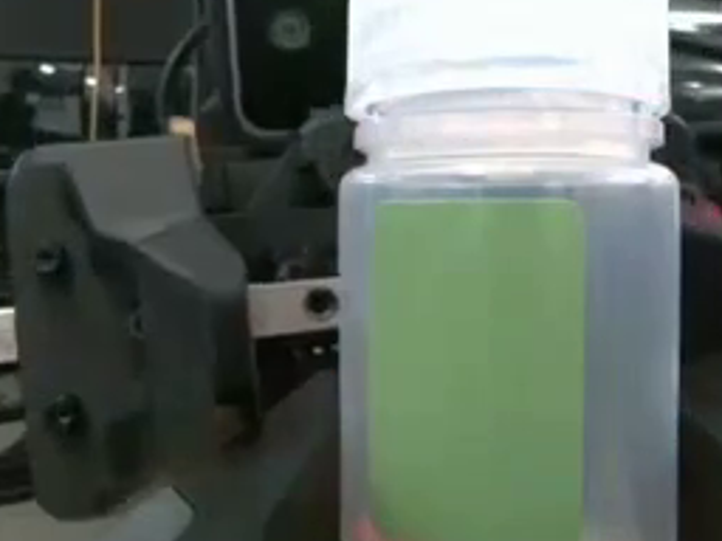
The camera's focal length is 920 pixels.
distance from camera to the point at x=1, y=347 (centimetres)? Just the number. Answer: 15.6
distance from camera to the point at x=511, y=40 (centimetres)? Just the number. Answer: 8.1
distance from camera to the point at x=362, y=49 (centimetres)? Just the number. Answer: 9.0
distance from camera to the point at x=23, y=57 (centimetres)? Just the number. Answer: 464.1
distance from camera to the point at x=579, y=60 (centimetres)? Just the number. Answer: 8.1
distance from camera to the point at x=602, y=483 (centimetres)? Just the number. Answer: 8.2
